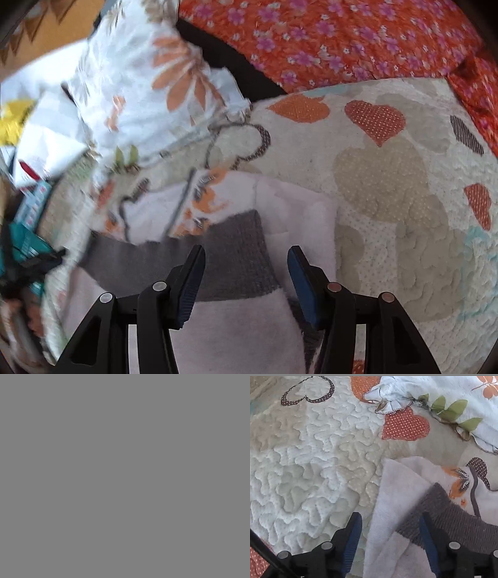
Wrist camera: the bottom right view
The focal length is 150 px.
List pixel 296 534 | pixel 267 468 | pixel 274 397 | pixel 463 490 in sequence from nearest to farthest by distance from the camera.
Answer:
1. pixel 296 534
2. pixel 267 468
3. pixel 463 490
4. pixel 274 397

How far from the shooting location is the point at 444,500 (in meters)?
0.160

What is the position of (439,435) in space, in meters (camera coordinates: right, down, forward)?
(0.119, -0.076, 0.253)

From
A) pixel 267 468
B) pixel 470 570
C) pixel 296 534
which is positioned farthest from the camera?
pixel 267 468

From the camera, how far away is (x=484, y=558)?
55 mm

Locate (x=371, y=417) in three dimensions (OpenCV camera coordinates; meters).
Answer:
(-0.007, -0.101, 0.245)

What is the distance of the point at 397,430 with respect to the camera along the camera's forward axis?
0.243 metres

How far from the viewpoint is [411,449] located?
9.15 inches

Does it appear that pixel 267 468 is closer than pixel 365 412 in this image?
Yes

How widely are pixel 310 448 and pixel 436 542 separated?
0.641 ft

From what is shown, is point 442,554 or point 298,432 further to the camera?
point 298,432

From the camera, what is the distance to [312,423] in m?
0.221

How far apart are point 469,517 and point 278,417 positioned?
332mm

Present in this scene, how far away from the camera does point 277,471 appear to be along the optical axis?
17.8 cm

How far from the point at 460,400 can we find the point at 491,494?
0.182 metres

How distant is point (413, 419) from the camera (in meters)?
0.258

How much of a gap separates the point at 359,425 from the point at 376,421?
3.1 centimetres

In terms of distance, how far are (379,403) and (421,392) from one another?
3.27 inches

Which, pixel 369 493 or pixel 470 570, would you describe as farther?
pixel 369 493

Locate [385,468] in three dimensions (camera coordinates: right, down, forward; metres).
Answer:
(0.014, -0.010, 0.197)

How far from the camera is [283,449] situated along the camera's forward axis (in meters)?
0.193

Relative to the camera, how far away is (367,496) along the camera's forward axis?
0.626 ft

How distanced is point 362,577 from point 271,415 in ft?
0.946
